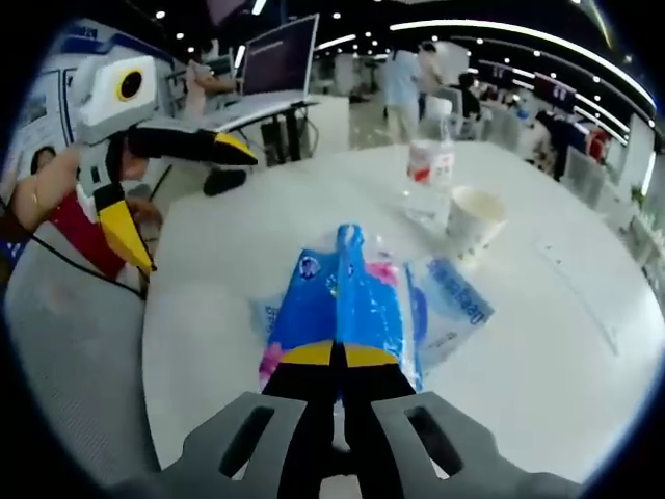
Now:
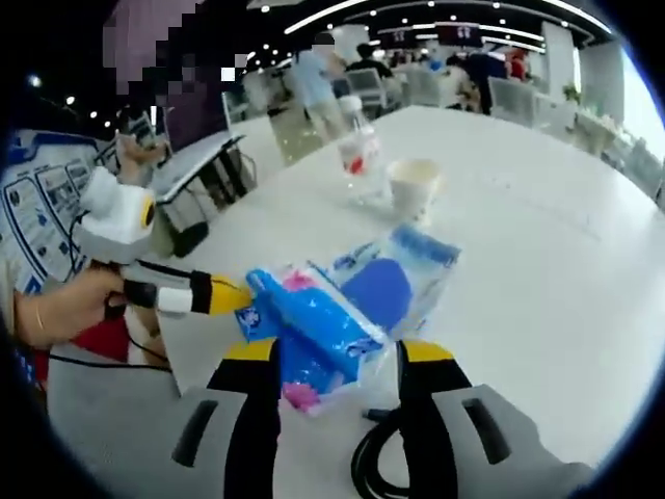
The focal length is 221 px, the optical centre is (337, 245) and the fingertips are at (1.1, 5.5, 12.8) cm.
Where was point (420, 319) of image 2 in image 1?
[422, 370]
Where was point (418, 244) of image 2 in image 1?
[453, 286]
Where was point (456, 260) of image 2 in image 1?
[485, 320]
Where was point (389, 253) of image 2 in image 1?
[421, 282]
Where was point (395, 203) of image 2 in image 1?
[447, 230]
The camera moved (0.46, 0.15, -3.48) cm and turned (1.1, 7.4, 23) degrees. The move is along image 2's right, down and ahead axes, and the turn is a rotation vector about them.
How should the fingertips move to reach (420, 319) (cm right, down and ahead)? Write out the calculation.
Same point in image 1: (422, 370)
Lens distortion: too large to triangulate
Depth ≈ 19.8 cm
Right of the camera ≈ 8.2 cm
Down from the camera ≈ 7.3 cm
Offset = (right, down, depth) − fingertips = (8.2, 7.3, 19.8) − (1.1, 5.5, 12.8) = (7.1, 1.8, 7.0) cm
Would closing now pinch that exact spot? no
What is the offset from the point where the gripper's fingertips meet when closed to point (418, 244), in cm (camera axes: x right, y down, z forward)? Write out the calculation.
Same point in image 1: (453, 286)
Lens distortion: too large to triangulate
Depth ≈ 25.1 cm
Right of the camera ≈ 9.7 cm
Down from the camera ≈ -0.1 cm
Offset = (right, down, depth) − fingertips = (9.7, -0.1, 25.1) − (1.1, 5.5, 12.8) = (8.6, -5.6, 12.3) cm
Would closing now pinch that exact spot? no
